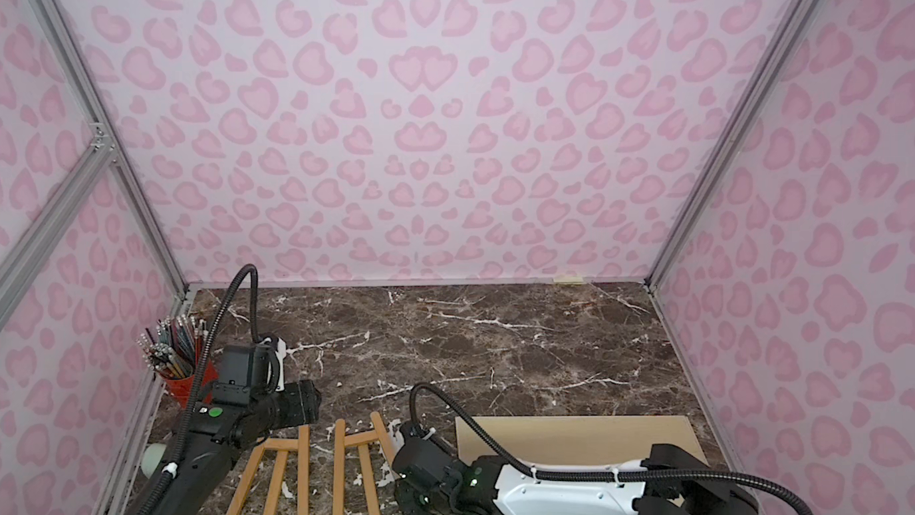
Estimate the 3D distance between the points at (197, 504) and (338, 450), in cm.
43.6
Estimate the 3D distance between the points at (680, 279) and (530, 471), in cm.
86.2
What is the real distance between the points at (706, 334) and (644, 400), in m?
0.230
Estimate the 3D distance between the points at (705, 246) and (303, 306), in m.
0.918
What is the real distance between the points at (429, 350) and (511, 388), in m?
0.194
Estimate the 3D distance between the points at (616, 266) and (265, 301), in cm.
87.7
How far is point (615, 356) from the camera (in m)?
1.098
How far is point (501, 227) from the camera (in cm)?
115.9
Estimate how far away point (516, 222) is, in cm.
114.5
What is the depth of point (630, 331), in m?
1.139
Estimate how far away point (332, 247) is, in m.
1.195
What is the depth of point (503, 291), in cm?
122.6
